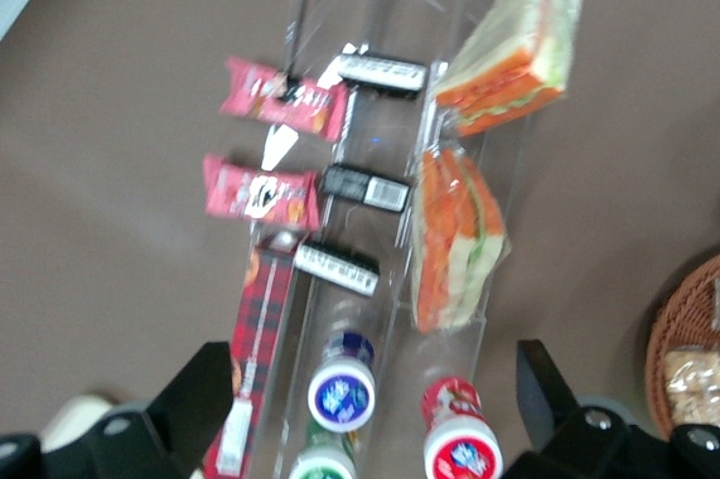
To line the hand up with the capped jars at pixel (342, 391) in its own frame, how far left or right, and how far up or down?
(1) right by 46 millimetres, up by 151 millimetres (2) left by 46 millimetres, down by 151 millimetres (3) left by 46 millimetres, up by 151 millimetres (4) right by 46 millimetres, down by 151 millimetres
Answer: 2
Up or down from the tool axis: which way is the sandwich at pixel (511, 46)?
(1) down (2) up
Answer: 2
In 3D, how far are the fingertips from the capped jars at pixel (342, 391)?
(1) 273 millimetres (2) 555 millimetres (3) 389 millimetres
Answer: 1
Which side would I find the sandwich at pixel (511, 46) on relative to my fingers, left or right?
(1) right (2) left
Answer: 1
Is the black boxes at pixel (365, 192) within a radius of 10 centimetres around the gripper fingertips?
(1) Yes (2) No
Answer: 2
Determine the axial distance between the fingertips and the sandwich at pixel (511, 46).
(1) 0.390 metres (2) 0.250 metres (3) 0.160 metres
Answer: 3
